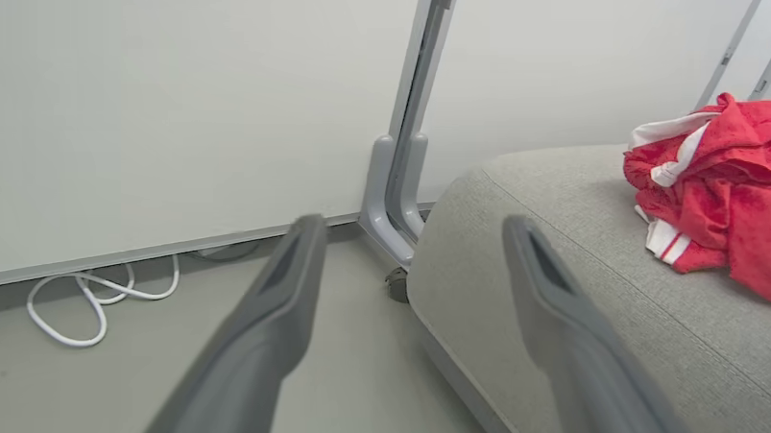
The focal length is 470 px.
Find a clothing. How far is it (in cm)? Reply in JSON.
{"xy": [733, 211], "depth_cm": 42.3}
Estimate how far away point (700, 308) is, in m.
0.397
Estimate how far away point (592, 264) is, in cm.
45.1
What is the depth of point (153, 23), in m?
0.542
